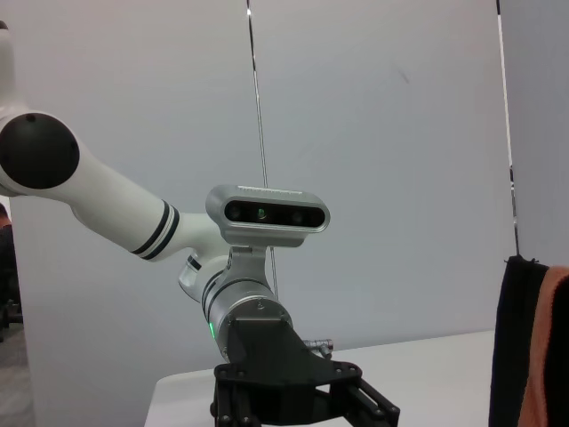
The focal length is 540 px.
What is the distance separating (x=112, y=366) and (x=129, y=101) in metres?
0.42

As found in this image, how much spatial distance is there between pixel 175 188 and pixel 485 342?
0.55m

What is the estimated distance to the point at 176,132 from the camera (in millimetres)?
852

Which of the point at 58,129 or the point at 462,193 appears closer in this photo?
the point at 58,129

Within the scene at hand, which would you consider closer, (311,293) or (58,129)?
(58,129)

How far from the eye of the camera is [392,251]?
0.90m

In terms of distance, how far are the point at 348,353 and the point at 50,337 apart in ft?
1.53

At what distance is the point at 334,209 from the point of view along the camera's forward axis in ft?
2.90

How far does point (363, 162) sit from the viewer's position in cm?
88.8

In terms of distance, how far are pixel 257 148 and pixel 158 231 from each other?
1.231ft

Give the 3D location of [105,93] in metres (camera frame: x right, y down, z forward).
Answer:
(-0.286, -0.186, 0.837)

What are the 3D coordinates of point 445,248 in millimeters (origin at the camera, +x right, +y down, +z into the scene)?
(261, 58, 909)

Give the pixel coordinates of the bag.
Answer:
[511,348]

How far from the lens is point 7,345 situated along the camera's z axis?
396.6 centimetres

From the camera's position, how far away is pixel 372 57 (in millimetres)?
883

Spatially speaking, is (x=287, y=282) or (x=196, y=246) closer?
(x=196, y=246)

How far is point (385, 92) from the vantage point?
0.89 meters

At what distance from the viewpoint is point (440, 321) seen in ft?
2.99
